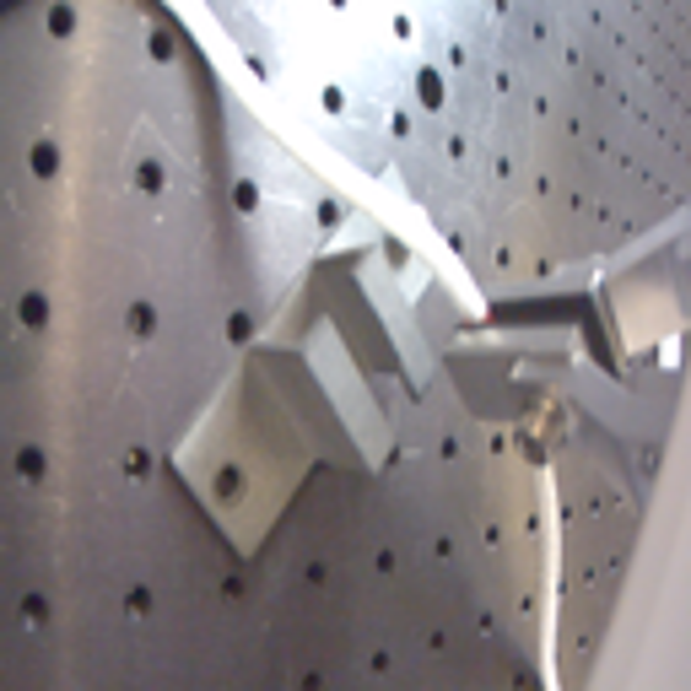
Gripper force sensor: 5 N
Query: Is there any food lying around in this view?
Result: No, none.
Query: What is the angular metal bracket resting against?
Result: The bracket is on a metal surface dotted with holes.
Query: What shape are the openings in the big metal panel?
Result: Round
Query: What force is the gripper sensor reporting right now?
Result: The gripper force sensor reads 5 N.
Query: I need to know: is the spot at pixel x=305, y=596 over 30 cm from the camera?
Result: no
